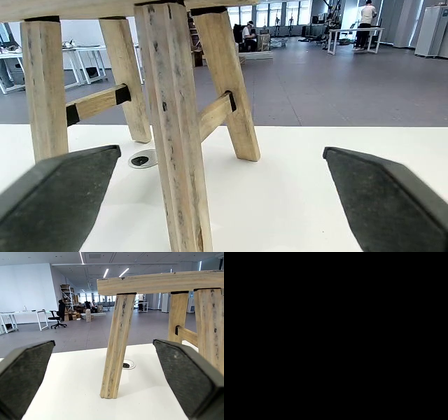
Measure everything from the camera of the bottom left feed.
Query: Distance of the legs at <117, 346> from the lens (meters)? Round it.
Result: 0.21 m
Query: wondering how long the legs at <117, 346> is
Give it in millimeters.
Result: 211 mm
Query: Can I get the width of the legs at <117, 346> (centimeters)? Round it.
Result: 4 cm
